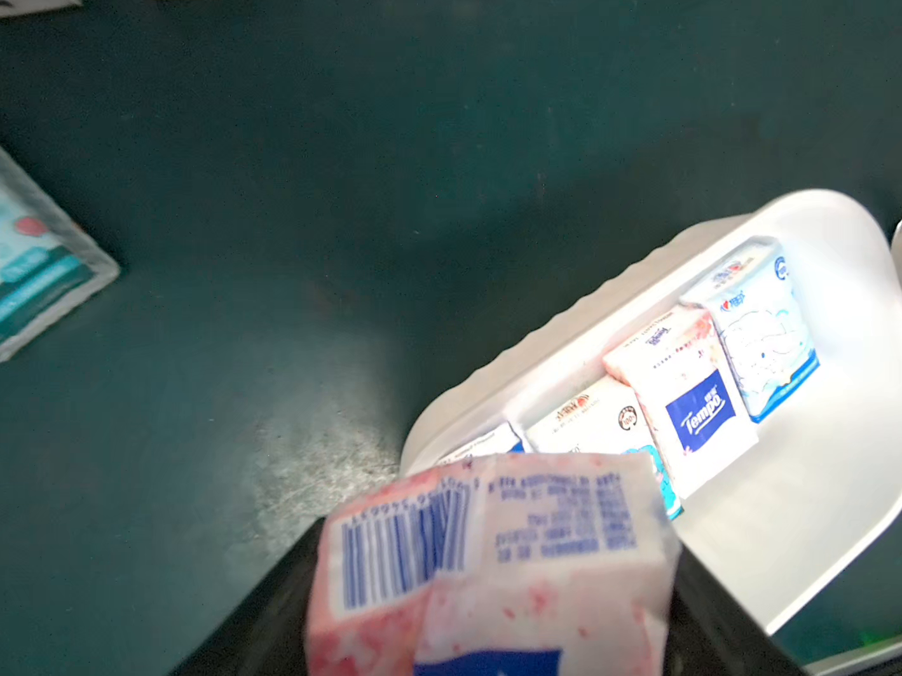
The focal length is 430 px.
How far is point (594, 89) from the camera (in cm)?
20.4
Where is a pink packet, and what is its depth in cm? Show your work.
Location: (495, 530)
Edges: (314, 575), (674, 575)
Size in pixels = 674 - 314 = 360 px
True size: about 5.5 cm
Depth = focal length * true size / size in pixels = 430 * 5.5 / 360 = 6.6 cm
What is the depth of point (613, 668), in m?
0.063
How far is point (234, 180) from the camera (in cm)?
17.2
